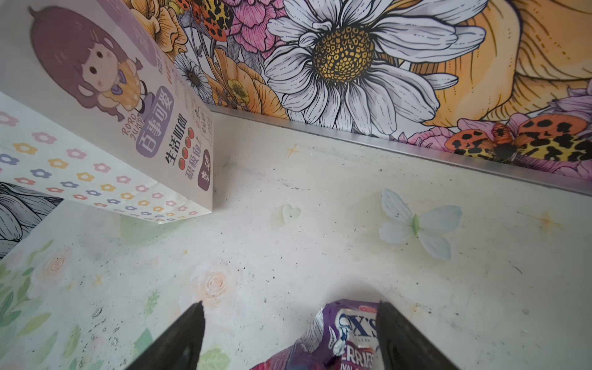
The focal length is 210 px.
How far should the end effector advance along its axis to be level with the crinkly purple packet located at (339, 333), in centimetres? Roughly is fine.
The crinkly purple packet located at (339, 333) is 7 centimetres ahead.
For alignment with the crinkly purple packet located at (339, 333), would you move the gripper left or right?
Right, I think.
